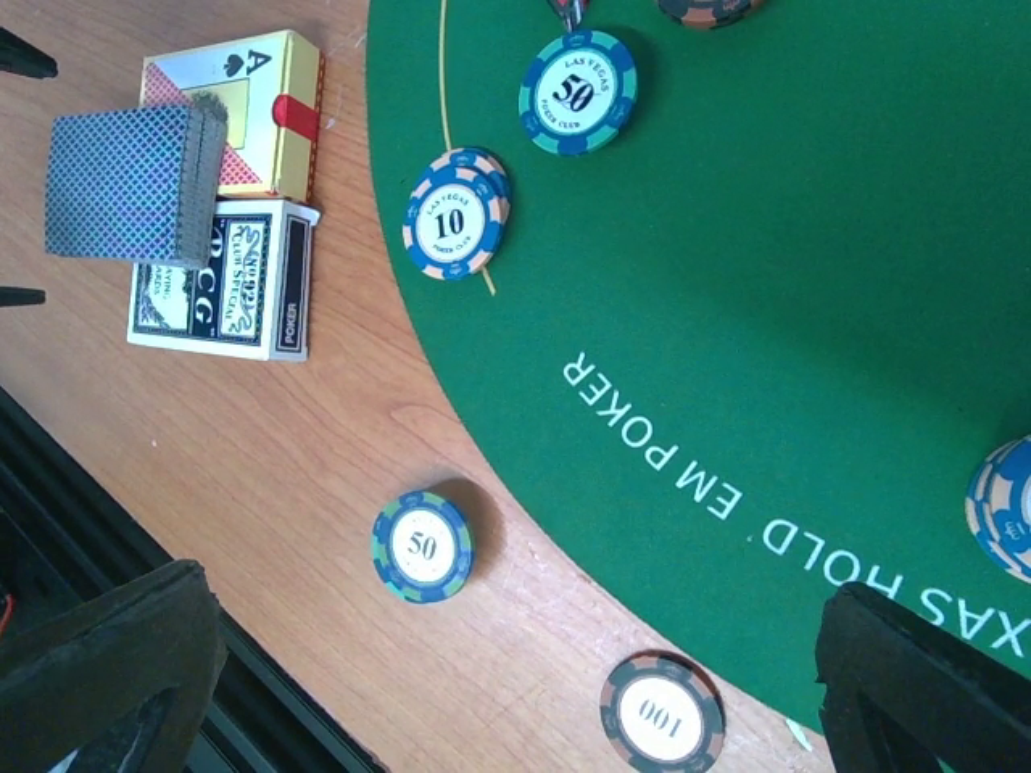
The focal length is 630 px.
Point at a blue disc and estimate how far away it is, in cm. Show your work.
Pixel: (577, 89)
Opposite edges: (549, 151), (607, 35)
Span in pixels = sqrt((607 - 549)^2 + (151 - 35)^2) = 130 px
Actual span: about 4.0 cm
Distance = focal length * actual span / span in pixels = 630 * 4.0 / 130 = 19.4 cm
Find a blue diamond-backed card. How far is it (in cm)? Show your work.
Pixel: (134, 173)
Opposite edges: (126, 260), (140, 109)
Span in pixels = sqrt((140 - 126)^2 + (260 - 109)^2) = 152 px
Actual span: about 6.3 cm
Distance = focal length * actual span / span in pixels = 630 * 6.3 / 152 = 26.1 cm
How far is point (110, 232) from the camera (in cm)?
26.7
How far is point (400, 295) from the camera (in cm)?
24.9
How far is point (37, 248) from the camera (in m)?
0.35
